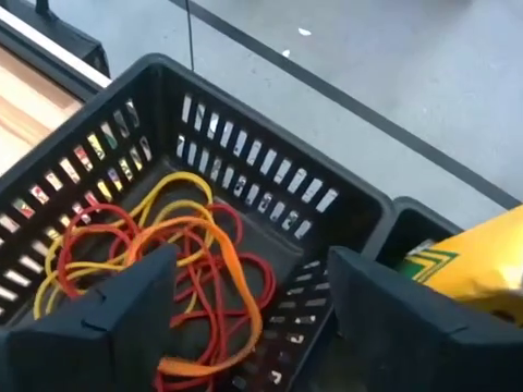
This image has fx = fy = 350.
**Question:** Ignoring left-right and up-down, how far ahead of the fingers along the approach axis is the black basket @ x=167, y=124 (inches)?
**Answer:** About 2.6 in, forward only.

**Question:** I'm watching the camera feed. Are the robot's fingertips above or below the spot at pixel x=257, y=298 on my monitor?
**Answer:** The robot's fingertips appear above the spot at pixel x=257, y=298 in the picture.

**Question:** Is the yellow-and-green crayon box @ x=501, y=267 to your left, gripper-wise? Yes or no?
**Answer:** no

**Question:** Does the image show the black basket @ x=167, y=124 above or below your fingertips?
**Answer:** The black basket @ x=167, y=124 appears above the fingertips in the image.

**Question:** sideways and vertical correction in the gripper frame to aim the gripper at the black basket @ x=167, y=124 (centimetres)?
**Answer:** Go 3.7 cm left and 3.1 cm up.

